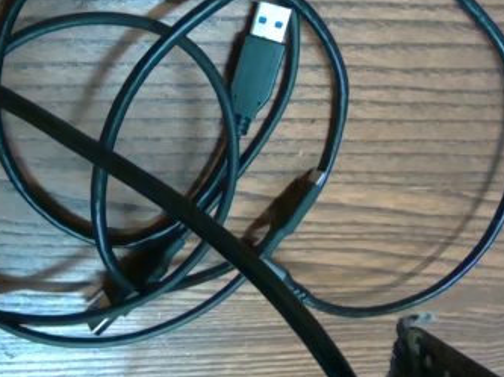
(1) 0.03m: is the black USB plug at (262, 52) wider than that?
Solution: No
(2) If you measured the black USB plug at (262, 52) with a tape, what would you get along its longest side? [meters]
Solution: 0.047m
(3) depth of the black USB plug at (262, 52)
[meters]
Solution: 0.176m
